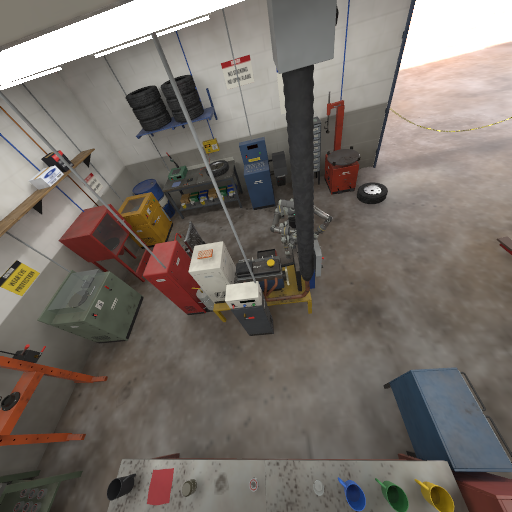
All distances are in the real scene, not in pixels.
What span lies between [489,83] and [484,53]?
3229 millimetres

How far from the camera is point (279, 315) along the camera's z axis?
307.6 centimetres

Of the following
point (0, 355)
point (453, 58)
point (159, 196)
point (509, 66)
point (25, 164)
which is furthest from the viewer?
point (453, 58)

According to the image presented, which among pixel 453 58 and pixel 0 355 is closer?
pixel 0 355

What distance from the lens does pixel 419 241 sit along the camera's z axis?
10.987ft

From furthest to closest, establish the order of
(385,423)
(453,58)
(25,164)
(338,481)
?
(453,58) → (25,164) → (385,423) → (338,481)

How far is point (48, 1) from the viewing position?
0.192 m

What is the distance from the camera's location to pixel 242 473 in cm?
149.9

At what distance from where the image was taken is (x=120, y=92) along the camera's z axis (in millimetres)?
3731

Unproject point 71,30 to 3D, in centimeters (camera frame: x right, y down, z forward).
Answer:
(-20.0, -24.4, 22.3)

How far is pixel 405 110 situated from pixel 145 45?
7.010 m

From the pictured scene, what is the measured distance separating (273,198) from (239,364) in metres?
3.293

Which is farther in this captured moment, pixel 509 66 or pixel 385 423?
pixel 509 66

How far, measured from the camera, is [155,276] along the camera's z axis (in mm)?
2514

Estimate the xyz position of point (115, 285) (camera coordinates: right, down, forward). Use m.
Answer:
(-2.226, 0.467, 3.267)

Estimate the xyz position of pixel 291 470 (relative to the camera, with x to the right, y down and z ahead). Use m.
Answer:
(0.251, 1.515, 1.456)

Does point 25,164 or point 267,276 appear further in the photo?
point 25,164

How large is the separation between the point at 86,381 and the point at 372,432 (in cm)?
371.1

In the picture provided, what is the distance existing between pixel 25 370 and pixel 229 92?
16.358 ft

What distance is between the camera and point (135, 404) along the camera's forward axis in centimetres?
273.6

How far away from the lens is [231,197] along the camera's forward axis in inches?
187.87

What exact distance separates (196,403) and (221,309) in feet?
3.859

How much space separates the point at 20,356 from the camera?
2.329m
